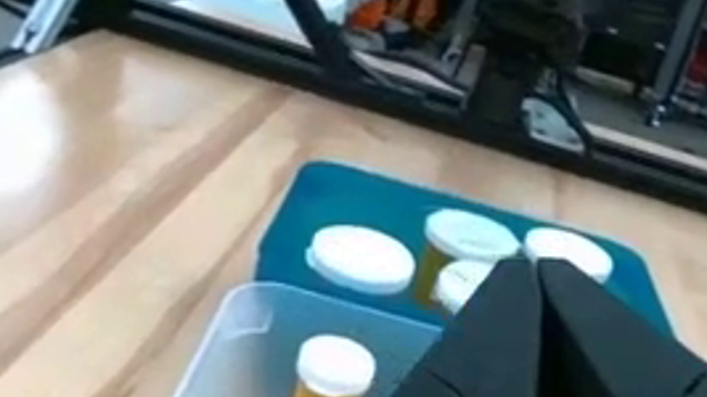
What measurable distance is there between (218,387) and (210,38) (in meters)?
0.497

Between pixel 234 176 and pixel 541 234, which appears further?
pixel 234 176

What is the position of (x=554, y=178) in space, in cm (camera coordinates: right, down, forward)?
(17.3, -1.7, 72.2)

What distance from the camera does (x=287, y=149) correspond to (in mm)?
631

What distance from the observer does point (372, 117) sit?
74.8cm

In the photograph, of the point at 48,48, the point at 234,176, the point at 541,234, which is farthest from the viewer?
the point at 48,48

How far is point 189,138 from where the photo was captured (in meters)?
0.608

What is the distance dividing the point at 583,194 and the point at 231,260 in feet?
1.147

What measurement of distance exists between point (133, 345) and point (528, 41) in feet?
1.496

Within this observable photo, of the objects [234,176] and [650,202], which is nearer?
[234,176]

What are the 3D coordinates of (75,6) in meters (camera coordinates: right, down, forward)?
(-0.225, -0.158, 0.719)

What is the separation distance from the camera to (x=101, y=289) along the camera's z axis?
421 mm

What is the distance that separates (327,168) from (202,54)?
0.362 m

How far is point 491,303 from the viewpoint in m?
0.090

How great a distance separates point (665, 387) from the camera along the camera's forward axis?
0.069 meters

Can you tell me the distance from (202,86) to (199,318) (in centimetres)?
33.2

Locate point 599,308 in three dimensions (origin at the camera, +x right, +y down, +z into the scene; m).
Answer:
(0.025, 0.011, 0.087)

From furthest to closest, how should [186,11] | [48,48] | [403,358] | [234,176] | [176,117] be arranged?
[186,11] → [48,48] → [176,117] → [234,176] → [403,358]

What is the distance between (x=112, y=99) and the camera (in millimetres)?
639

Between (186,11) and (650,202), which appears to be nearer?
(650,202)

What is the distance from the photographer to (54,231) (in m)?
0.456

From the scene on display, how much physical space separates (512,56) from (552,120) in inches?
3.23

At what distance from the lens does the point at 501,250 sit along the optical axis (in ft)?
1.325
